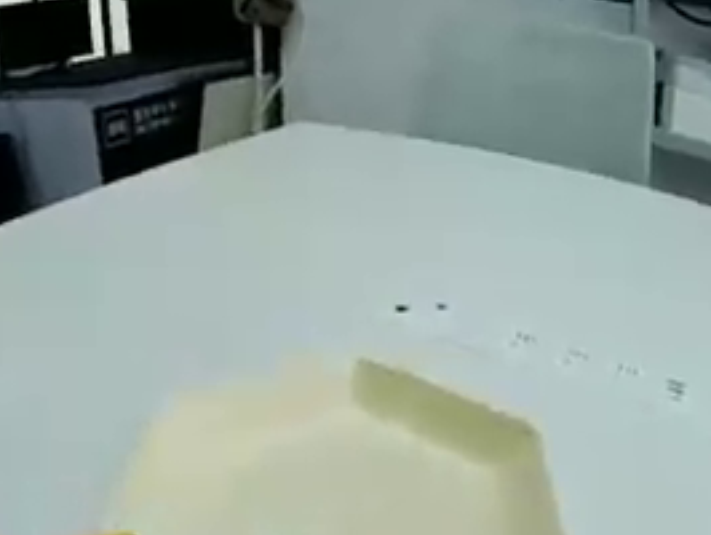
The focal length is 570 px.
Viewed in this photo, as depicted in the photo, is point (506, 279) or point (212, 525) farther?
point (506, 279)

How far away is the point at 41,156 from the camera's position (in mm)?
2106

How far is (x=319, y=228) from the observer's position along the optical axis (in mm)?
610

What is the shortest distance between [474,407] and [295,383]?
10.3 centimetres

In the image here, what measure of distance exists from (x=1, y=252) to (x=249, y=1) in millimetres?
2207

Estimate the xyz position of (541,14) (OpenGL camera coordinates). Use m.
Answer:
(0.887, 1.112, -2.278)

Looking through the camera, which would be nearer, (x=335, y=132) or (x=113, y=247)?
(x=113, y=247)

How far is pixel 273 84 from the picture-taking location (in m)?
2.680

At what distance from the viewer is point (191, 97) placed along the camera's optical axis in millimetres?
2302

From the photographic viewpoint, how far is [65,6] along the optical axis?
2.390 m

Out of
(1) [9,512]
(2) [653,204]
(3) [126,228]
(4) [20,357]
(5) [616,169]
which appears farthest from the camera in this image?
(5) [616,169]

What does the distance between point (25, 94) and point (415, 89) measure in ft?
5.662

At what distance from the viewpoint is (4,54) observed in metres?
2.213

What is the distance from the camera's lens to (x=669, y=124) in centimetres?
177.0

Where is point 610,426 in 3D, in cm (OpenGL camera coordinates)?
(17.5, -10.0, -34.1)

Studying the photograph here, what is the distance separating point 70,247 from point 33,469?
0.330 meters

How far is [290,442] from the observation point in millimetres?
299

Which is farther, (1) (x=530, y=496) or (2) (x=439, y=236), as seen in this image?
(2) (x=439, y=236)

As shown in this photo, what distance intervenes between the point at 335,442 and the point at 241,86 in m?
2.459

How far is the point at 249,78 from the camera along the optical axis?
2552 mm

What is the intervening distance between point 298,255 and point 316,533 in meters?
0.331

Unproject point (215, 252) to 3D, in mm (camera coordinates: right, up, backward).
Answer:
(-137, 15, -542)

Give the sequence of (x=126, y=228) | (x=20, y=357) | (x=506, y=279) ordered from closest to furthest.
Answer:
(x=20, y=357) → (x=506, y=279) → (x=126, y=228)
